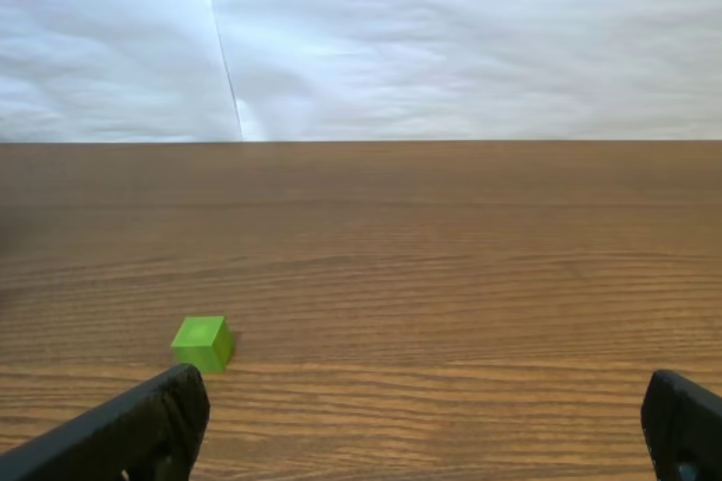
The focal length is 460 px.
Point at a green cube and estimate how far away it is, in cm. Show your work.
Position in the image: (203, 344)
Edge pixels: (203, 316), (203, 373)
Size in the image = 373 - 316 = 57 px
True size ≈ 3.7 cm
Distance = focal length * true size / size in the image = 460 * 3.7 / 57 = 29.9 cm
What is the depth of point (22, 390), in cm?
28.9
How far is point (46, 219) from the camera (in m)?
0.46
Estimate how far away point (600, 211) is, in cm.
46.4
